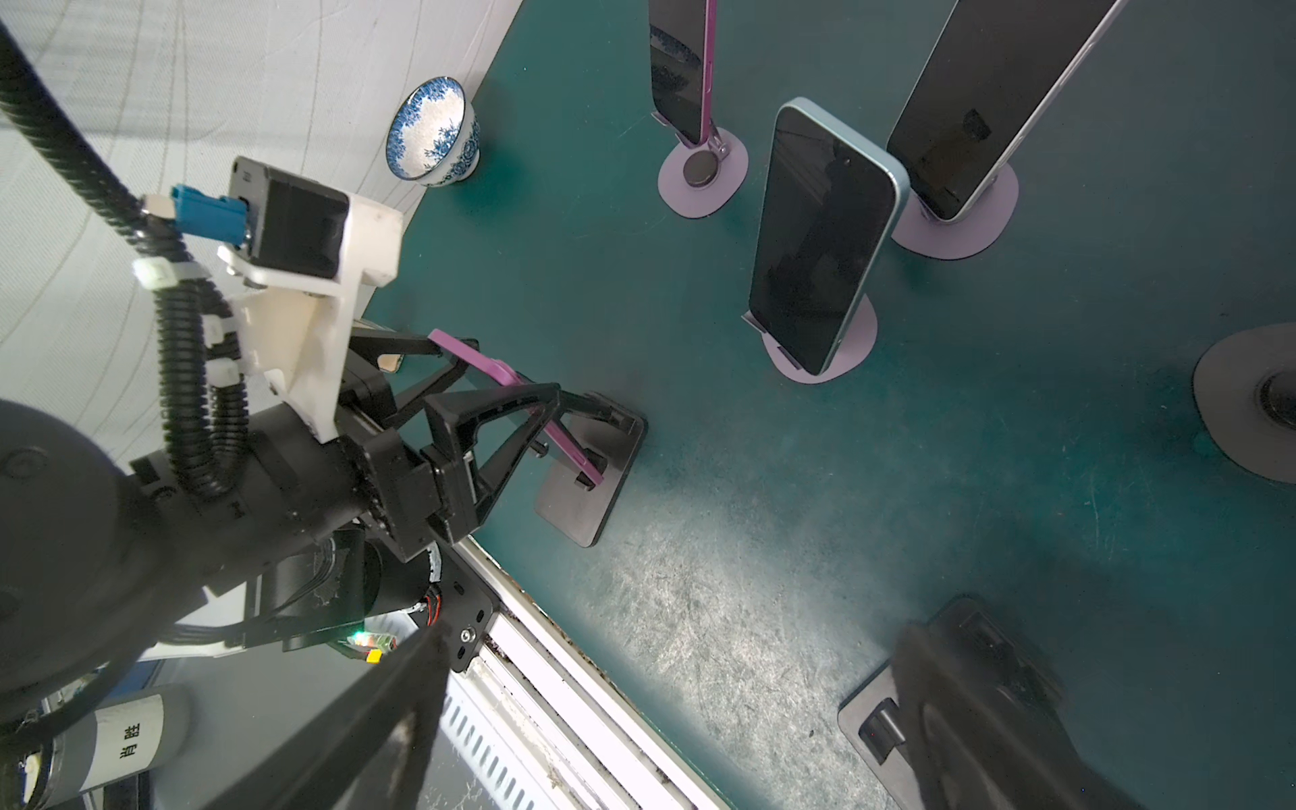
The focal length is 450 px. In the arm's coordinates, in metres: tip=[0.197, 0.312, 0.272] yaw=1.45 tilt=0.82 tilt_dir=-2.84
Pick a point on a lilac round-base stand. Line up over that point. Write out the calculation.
Lilac round-base stand: pixel (938, 240)
Going straight down, the gripper lands at: (810, 566)
Error right in the image ≈ 0.107 m
Error up in the image ≈ 0.216 m
Image right, in the arm's axes = (cos(yaw), sin(yaw)) = (cos(1.45), sin(1.45)) = (0.121, 0.993)
Image up, in the arm's axes = (-sin(yaw), cos(yaw)) = (-0.993, 0.121)
Move = error right * image right + error up * image up = 0.107 * (0.121, 0.993) + 0.216 * (-0.993, 0.121) = (-0.202, 0.132) m
Goal = tip + move = (0.197, 0.312) + (-0.202, 0.132) = (-0.005, 0.444) m
Distance to move = sqrt((-0.202)^2 + 0.132^2) = 0.241 m
Lined up before moving (within 0.02 m)? 0.241 >= 0.02, so no
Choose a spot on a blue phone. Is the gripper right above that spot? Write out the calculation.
Blue phone: pixel (834, 181)
Going straight down, the gripper lands at: (810, 566)
Error right in the image ≈ 0.041 m
Error up in the image ≈ 0.164 m
Image right, in the arm's axes = (cos(yaw), sin(yaw)) = (cos(1.45), sin(1.45)) = (0.121, 0.993)
Image up, in the arm's axes = (-sin(yaw), cos(yaw)) = (-0.993, 0.121)
Move = error right * image right + error up * image up = 0.041 * (0.121, 0.993) + 0.164 * (-0.993, 0.121) = (-0.158, 0.061) m
Goal = tip + move = (0.197, 0.312) + (-0.158, 0.061) = (0.039, 0.373) m
Distance to move = sqrt((-0.158)^2 + 0.061^2) = 0.169 m
Lined up (within 0.02 m)? 0.169 >= 0.02, so no
